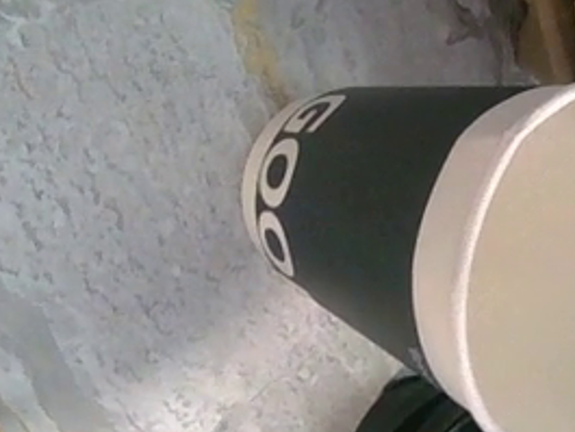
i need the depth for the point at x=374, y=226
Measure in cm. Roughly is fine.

Roughly 19 centimeters

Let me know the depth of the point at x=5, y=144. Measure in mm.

Roughly 223 millimeters

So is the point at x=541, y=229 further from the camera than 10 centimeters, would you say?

Yes

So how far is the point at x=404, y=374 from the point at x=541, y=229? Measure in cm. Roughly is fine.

Roughly 11 centimeters

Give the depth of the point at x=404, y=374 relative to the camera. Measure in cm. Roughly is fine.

Roughly 31 centimeters

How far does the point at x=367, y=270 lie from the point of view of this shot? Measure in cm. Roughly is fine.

Roughly 20 centimeters

